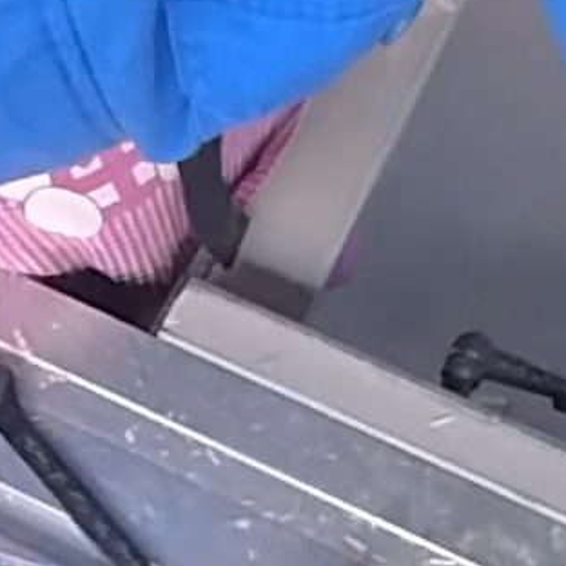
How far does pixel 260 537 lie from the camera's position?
554mm

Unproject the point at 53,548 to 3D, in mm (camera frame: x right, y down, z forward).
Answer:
(-107, 124, 547)

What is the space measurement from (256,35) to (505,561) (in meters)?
0.347

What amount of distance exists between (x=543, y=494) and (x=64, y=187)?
27.0 cm

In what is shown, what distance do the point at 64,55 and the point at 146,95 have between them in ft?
0.102

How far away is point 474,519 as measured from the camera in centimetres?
56.1

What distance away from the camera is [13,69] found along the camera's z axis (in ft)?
0.919

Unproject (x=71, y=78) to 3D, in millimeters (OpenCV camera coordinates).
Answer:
(-52, -50, 290)

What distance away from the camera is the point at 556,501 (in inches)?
22.47

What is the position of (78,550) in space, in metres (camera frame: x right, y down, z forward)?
(-0.095, 0.125, 0.545)

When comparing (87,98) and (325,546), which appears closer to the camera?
(87,98)

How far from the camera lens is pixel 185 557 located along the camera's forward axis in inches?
21.61

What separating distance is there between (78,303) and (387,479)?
0.591ft

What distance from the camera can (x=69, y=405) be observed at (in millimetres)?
576

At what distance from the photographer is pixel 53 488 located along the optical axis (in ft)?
1.802

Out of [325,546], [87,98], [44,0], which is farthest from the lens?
[325,546]

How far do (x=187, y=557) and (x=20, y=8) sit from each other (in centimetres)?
34.7

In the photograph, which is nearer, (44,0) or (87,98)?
(44,0)

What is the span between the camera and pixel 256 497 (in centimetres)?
56.3

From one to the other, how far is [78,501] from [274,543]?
0.094 metres

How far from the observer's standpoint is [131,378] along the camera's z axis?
591 millimetres

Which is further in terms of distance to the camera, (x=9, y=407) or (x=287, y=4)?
(x=9, y=407)

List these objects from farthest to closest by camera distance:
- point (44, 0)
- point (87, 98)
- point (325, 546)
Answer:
point (325, 546) → point (87, 98) → point (44, 0)
